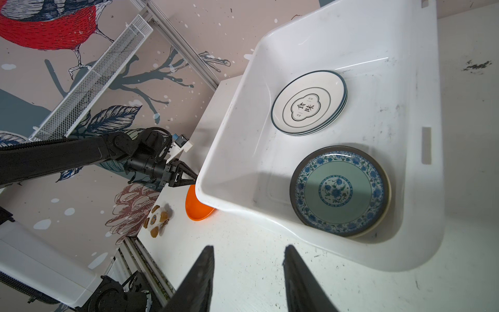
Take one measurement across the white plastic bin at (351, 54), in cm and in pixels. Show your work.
Actual span ≈ 31.6 cm
Opposite edges: (215, 135), (442, 135)
Apparent span = 442 - 215 = 227 px
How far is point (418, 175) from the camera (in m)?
0.150
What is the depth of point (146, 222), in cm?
56.5
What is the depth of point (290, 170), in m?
0.394
